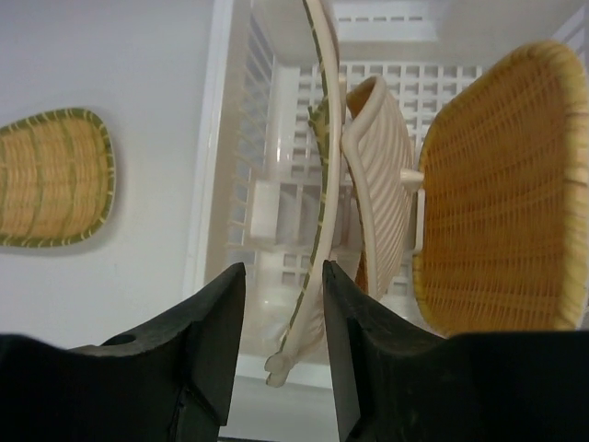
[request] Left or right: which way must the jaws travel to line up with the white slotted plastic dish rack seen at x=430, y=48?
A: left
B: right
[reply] B
